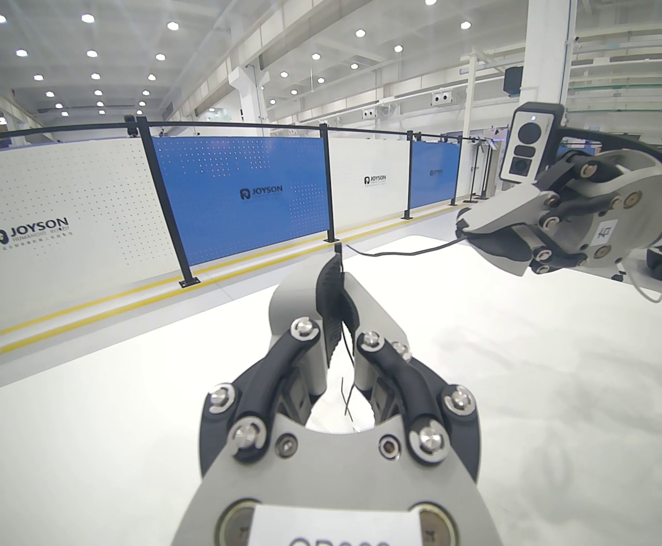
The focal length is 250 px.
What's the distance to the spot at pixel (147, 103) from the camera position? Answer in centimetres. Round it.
Around 480 cm.
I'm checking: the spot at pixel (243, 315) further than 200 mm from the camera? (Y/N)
Y
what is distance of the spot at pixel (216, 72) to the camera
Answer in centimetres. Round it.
I'd estimate 454 cm.
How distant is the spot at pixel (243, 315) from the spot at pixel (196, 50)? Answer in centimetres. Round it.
Looks like 593 cm.
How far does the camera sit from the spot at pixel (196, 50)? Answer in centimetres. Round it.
410 cm, roughly.
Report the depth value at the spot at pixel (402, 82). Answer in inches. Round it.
That's 198 in.
